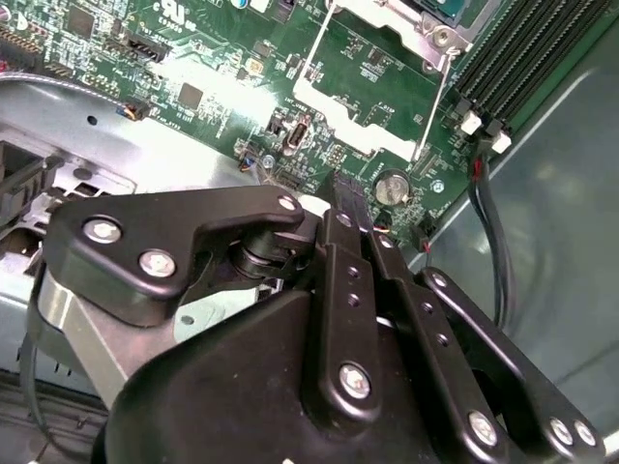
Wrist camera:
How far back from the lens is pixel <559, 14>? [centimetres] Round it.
17 centimetres
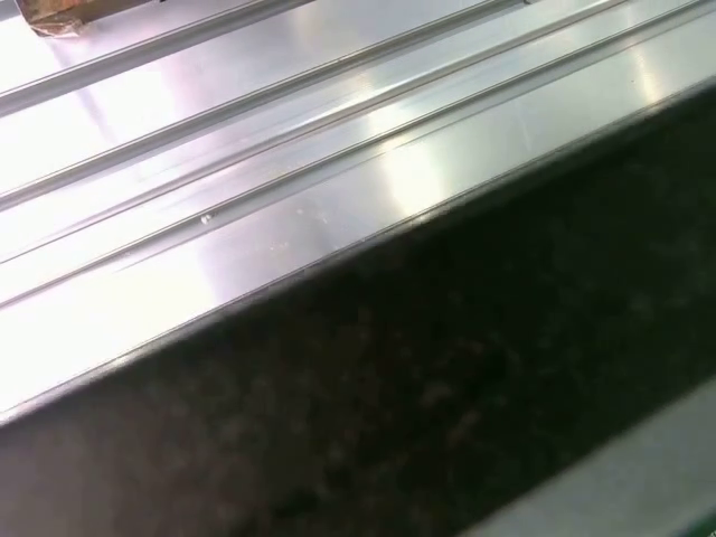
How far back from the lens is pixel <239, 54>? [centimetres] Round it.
20 centimetres
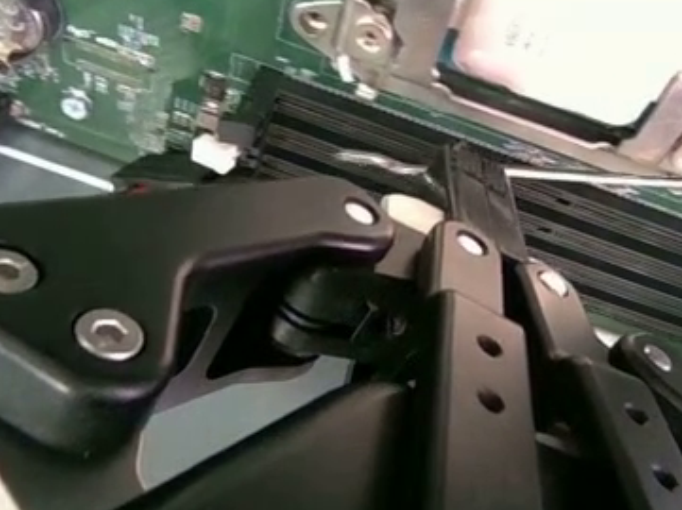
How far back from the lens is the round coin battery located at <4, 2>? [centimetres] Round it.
16 centimetres
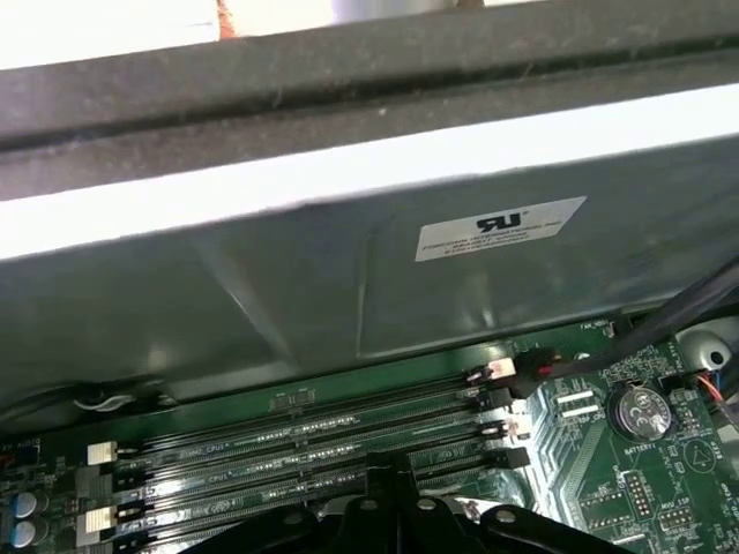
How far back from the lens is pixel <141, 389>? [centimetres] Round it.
16 centimetres
